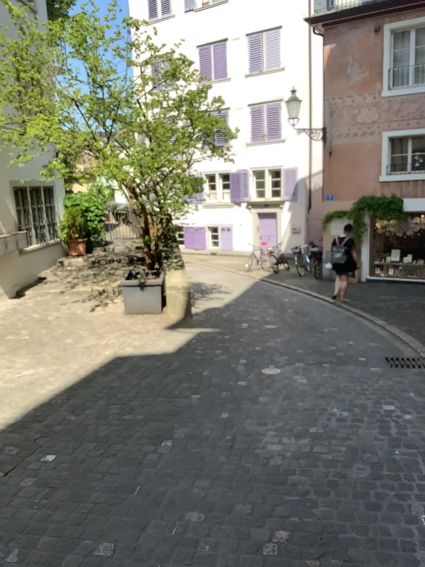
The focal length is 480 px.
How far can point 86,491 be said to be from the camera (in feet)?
8.97

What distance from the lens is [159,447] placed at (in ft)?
10.6

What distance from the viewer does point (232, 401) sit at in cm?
406

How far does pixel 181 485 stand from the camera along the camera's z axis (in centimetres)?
276

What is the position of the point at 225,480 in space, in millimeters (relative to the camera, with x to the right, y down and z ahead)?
(72, 1159, 2787)

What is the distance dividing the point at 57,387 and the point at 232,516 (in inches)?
105

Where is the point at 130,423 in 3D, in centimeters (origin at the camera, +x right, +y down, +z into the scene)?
(-64, 108, 367)

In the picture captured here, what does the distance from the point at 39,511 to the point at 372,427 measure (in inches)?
88.5

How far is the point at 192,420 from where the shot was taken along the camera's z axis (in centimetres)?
367

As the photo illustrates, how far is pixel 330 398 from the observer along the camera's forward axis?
4.02m

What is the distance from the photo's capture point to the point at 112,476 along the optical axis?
2893 mm

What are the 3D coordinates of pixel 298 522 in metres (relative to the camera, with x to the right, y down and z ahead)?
(0.42, 1.19, 2.35)

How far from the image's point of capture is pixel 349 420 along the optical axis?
3.55m

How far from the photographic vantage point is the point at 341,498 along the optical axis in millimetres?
2551

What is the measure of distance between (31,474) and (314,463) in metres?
1.76
